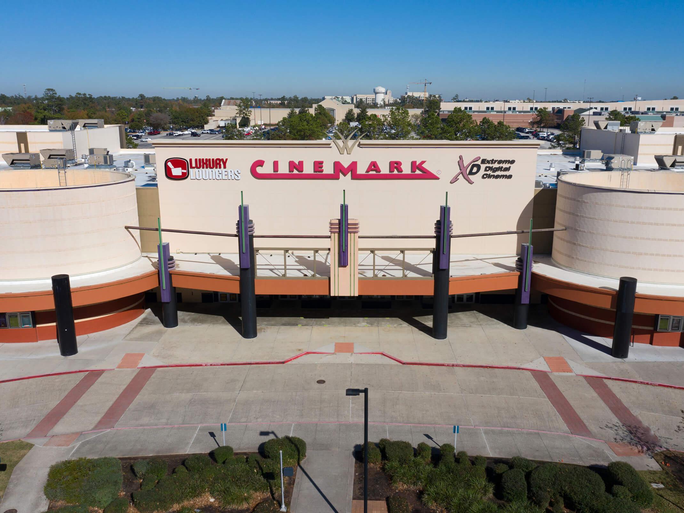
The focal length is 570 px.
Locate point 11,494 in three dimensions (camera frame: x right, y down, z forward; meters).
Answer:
(-12.39, 8.92, 21.77)

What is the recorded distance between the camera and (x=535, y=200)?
3915 centimetres

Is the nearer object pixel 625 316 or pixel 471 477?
pixel 471 477

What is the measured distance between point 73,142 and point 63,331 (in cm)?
2929

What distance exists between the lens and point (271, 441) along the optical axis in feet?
78.9

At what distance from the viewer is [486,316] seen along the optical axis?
38656 millimetres

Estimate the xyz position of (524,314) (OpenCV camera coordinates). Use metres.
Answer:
(11.56, 3.64, 36.09)

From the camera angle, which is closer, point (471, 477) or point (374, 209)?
point (471, 477)

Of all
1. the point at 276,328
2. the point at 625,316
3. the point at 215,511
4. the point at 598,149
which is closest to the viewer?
the point at 215,511

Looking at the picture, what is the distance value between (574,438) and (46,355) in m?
28.4

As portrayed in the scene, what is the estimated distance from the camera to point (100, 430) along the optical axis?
2588 centimetres

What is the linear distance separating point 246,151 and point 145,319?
513 inches

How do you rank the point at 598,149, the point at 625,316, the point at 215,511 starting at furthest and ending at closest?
the point at 598,149, the point at 625,316, the point at 215,511

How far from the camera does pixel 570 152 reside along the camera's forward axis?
60649 millimetres

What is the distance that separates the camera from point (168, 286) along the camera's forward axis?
35.6 m

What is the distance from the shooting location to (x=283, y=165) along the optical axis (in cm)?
3818

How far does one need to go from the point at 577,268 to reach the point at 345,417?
18618 millimetres

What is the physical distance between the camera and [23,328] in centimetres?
3448

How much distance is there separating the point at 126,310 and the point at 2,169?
17.2 meters

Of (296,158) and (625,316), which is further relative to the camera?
(296,158)

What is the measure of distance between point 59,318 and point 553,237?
104 ft

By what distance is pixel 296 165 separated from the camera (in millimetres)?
38067

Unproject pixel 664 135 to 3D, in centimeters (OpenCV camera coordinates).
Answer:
(2900, -1090, 5090)
